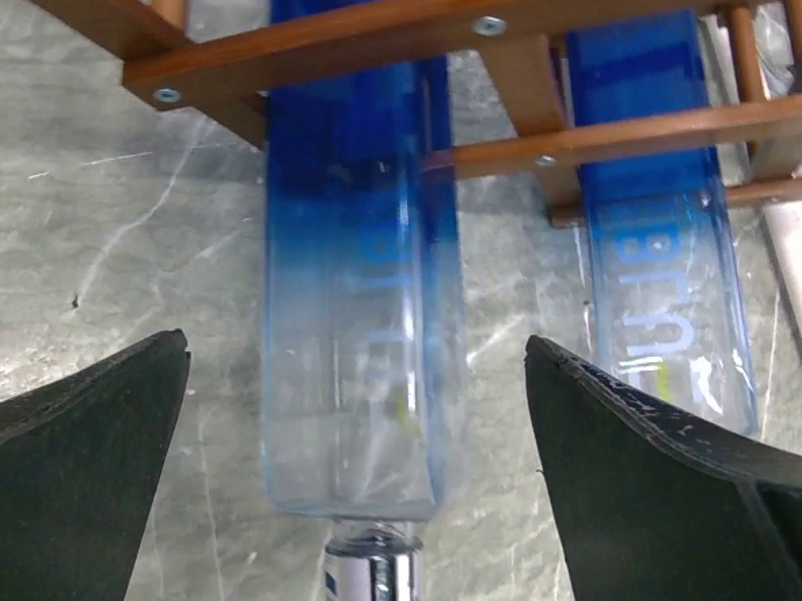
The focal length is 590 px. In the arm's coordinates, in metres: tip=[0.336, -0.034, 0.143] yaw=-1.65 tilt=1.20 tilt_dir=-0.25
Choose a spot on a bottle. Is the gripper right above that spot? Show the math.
Bottle: at (365, 369)
Where the gripper would land: (295, 370)
Offset right in the image: about 0.019 m
Offset up in the image: about 0.000 m
Image right, in the arm's axes = (cos(yaw), sin(yaw)) = (cos(-1.65), sin(-1.65)) = (-0.079, -0.997)
Image up, in the arm's axes = (-sin(yaw), cos(yaw)) = (0.997, -0.079)
Move = offset right * image right + offset up * image up = 0.019 * (-0.079, -0.997) + 0.000 * (0.997, -0.079) = (-0.002, -0.019) m
Goal = tip + move = (0.336, -0.034) + (-0.002, -0.019) = (0.334, -0.053) m
Distance to move = sqrt((-0.002)^2 + (-0.019)^2) = 0.019 m
Lined up (within 0.02 m)? 0.019 < 0.02, so yes
